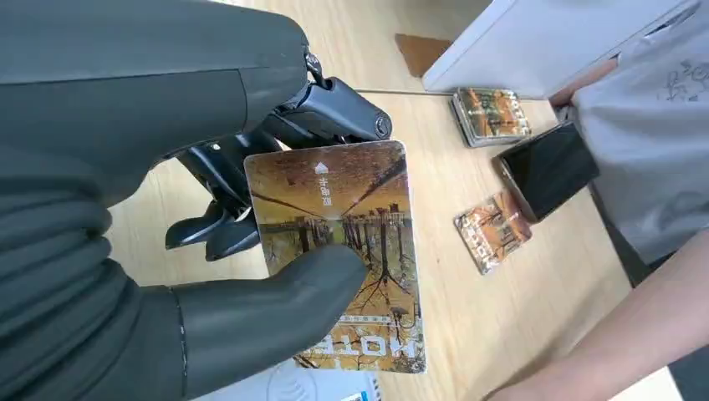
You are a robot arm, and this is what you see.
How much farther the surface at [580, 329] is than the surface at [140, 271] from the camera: 0.155 m.
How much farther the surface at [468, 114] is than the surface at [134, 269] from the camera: 0.141 m.
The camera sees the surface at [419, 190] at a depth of 0.286 m.
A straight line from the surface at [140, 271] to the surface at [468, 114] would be 0.273 m long.
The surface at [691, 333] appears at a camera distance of 0.235 m.
